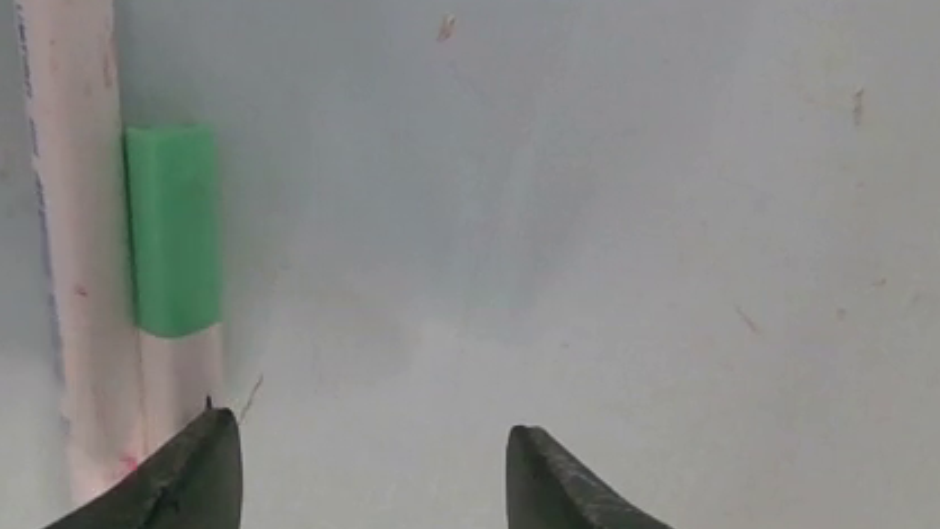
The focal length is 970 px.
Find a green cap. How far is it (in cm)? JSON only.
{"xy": [169, 151], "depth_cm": 13.8}
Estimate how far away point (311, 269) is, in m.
0.15
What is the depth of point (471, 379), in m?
0.17
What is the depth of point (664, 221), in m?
0.17
